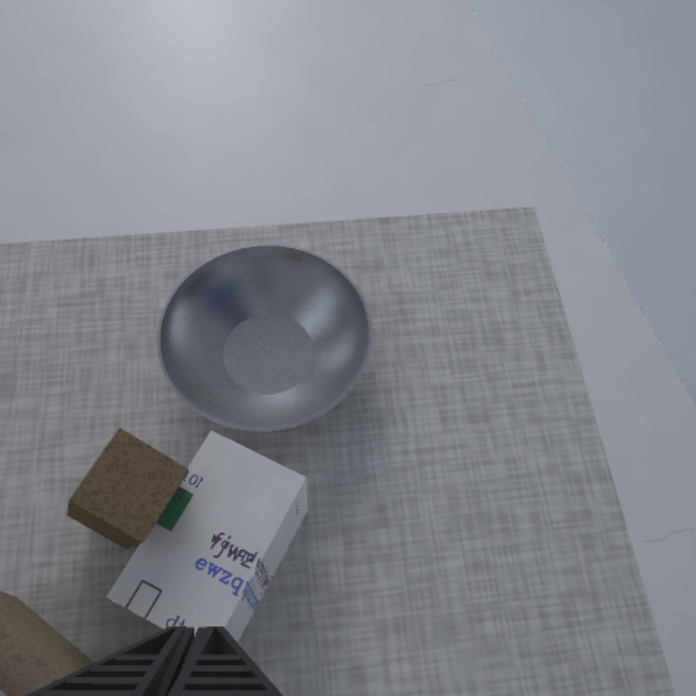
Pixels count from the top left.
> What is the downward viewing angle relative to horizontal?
~63°.
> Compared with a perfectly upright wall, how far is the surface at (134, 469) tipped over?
~69°.
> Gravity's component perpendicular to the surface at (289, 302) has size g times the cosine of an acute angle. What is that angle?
~32°.
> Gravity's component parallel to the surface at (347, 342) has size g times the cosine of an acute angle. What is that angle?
~51°.
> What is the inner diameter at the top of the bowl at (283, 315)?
~13 cm.
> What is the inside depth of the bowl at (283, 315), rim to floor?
~3 cm.
